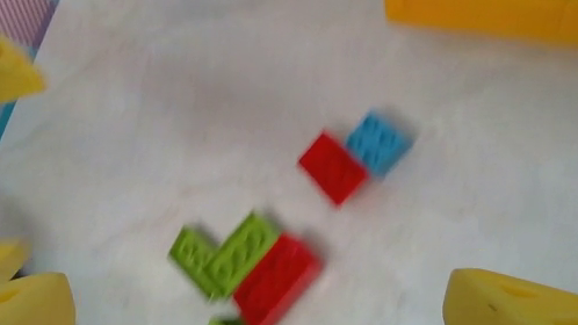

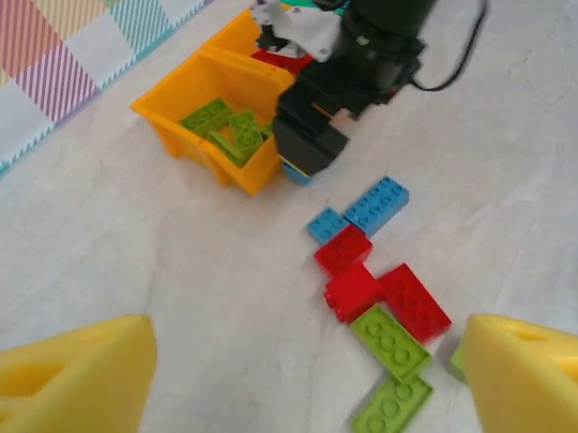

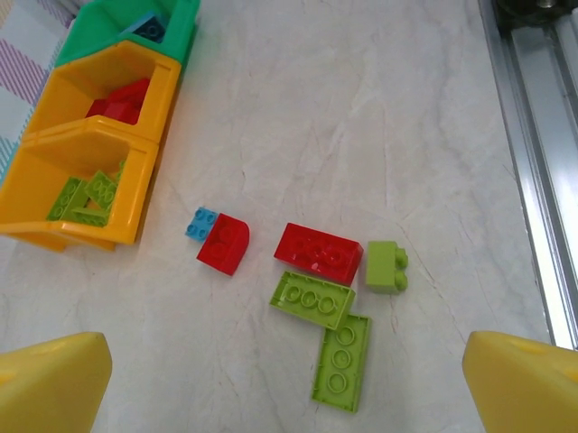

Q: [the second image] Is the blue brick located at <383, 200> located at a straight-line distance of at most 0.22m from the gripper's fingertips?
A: no
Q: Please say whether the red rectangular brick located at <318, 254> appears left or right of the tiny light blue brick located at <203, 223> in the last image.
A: right
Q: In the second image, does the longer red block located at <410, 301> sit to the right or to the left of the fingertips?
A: right
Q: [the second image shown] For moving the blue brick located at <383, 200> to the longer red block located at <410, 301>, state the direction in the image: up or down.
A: down
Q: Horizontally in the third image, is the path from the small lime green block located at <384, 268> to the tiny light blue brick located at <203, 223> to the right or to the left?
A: left
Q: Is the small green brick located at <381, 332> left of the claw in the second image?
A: no
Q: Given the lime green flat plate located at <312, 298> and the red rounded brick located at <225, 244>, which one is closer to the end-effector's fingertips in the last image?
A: the lime green flat plate
